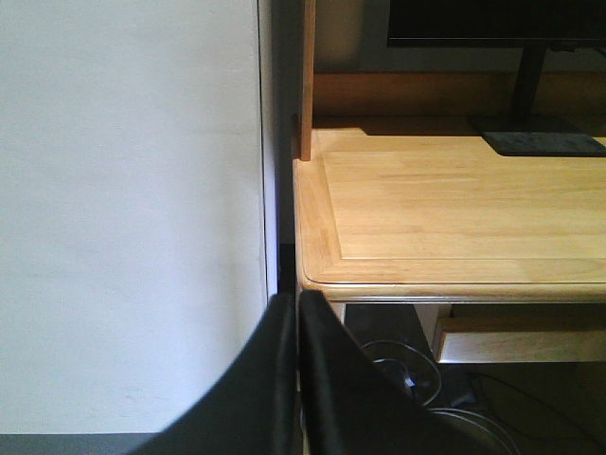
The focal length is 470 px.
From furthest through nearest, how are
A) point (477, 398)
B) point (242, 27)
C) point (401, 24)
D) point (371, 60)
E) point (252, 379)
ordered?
1. point (477, 398)
2. point (371, 60)
3. point (401, 24)
4. point (242, 27)
5. point (252, 379)

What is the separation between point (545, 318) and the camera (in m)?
0.50

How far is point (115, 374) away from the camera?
0.92m

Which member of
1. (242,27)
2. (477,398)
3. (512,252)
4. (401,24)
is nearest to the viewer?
(512,252)

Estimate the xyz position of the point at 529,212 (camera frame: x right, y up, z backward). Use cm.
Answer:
(28.9, -0.7, -57.8)

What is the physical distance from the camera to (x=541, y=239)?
0.53 meters

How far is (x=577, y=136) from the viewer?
2.572ft

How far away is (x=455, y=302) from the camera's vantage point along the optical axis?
47.0 centimetres

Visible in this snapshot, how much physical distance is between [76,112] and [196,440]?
687mm

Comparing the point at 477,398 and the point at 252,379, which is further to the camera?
the point at 477,398

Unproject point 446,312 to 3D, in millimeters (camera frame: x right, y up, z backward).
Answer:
(165, -113, -507)

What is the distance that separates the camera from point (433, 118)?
0.89 m

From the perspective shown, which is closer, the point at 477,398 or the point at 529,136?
the point at 529,136

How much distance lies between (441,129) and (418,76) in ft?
0.37

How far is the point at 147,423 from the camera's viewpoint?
983 millimetres

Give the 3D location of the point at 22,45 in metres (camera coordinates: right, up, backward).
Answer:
(-0.351, 0.210, -0.614)

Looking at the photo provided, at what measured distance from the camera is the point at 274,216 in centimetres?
88.3

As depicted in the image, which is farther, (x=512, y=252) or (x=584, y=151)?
(x=584, y=151)

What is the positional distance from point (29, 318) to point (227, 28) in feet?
2.04

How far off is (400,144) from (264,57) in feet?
0.87

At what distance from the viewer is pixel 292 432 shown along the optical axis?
7.2 centimetres

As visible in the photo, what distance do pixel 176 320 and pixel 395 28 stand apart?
2.007 feet

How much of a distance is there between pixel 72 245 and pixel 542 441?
1043mm
